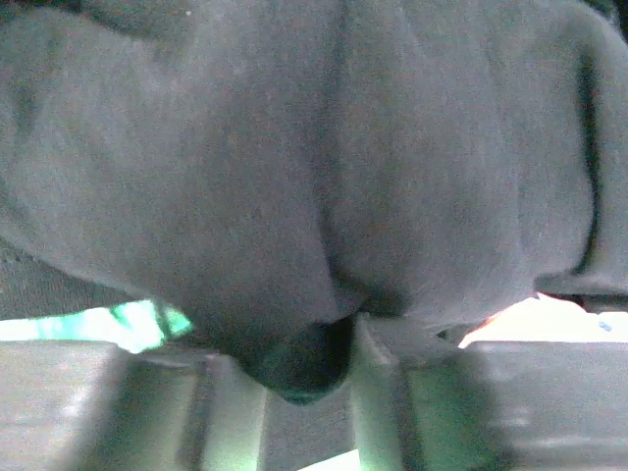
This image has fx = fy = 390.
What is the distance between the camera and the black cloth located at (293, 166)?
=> 87 millimetres
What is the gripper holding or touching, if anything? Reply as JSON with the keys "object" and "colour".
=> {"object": "cloth", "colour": "dark grey or black"}
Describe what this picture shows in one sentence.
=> A close-up, slightly blurry view of dark grey or black fabric filling most of the frame, with grey gripper jaws at the bottom and small patches of green and white behind.
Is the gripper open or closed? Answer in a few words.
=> Mostly closed, pinching fabric.
